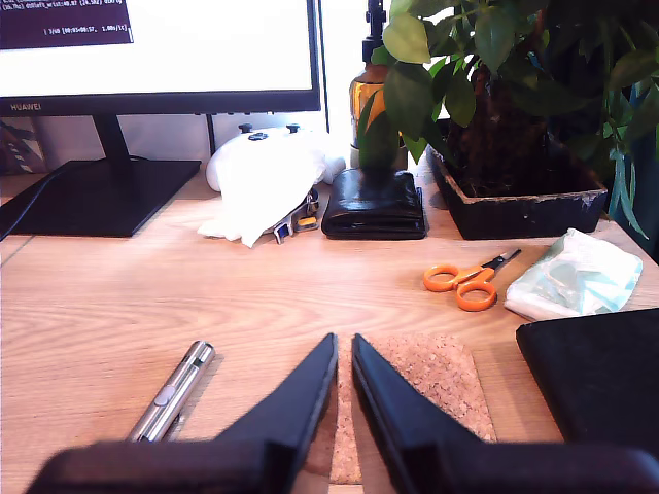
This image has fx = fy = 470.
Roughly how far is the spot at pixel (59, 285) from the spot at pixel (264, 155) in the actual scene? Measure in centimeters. 20.8 cm
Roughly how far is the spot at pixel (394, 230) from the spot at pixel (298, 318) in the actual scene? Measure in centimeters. 13.2 cm
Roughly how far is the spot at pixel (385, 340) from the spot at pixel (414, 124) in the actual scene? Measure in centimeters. 18.5 cm
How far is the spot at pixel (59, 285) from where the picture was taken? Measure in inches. 15.4 in
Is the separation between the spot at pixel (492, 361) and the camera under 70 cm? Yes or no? Yes
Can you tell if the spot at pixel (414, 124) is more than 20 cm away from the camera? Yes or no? Yes
